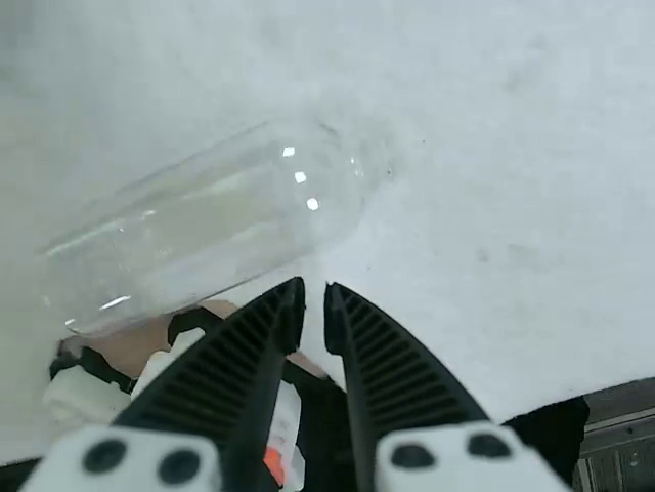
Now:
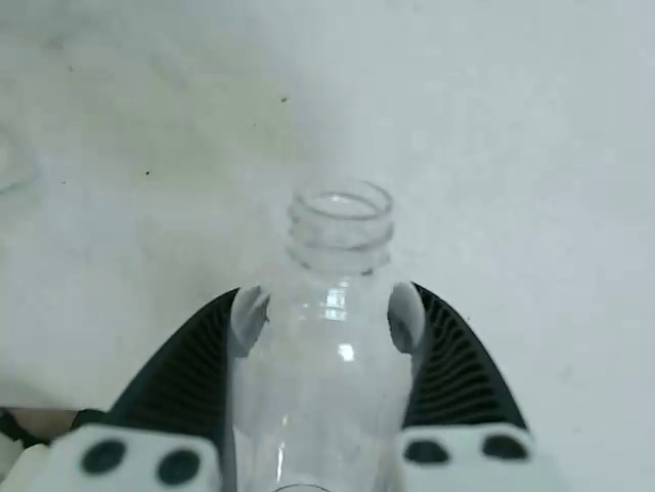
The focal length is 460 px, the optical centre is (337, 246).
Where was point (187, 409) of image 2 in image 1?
on the gripper
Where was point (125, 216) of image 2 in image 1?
out of view
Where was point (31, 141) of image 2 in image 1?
out of view
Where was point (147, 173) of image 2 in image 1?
out of view
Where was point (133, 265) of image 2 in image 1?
[182, 59]
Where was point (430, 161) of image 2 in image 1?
out of view
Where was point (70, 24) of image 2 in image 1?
out of view
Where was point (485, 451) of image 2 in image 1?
on the gripper
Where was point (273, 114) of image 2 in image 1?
out of view
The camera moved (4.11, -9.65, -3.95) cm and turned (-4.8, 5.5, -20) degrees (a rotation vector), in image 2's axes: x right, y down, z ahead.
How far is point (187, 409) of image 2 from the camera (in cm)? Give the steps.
Match in image 1: it moves with the camera, so can't triangulate
Depth: about 8.7 cm
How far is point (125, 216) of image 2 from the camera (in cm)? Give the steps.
Match in image 1: out of view, so can't triangulate
Depth: about 16.9 cm
